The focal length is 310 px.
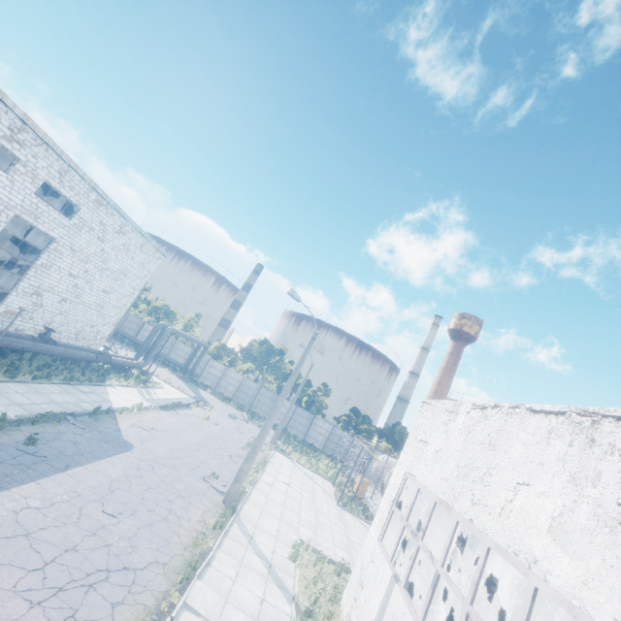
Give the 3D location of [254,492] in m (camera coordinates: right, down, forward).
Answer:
(-3.04, 9.92, 16.92)

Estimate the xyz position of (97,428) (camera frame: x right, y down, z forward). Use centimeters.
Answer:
(-995, 551, 1450)

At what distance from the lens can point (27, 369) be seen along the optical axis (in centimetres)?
1691

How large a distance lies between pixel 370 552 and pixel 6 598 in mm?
9709

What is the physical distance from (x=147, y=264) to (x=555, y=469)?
104 ft

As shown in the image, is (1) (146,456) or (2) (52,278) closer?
(1) (146,456)

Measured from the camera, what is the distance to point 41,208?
18.5 metres

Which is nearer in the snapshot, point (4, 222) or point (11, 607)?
point (11, 607)

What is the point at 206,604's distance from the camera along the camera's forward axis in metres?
8.04

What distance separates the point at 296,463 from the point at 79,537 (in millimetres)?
22434

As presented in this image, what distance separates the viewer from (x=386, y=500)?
38.1ft

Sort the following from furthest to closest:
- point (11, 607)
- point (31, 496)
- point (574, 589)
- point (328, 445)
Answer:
point (328, 445), point (31, 496), point (11, 607), point (574, 589)

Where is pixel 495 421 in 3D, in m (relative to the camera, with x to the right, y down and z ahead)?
(4.54, 2.73, 7.63)

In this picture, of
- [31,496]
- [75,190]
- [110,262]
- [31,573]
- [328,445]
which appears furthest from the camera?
[328,445]

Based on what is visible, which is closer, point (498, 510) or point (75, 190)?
point (498, 510)

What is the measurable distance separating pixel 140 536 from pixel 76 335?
22002mm

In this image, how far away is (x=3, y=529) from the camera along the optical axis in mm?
7184

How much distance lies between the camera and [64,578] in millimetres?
6816

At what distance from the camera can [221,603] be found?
27.6 feet

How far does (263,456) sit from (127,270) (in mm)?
19776

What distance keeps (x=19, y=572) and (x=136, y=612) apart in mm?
2552

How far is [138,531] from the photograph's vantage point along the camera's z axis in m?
9.41

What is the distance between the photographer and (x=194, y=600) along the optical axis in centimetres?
796
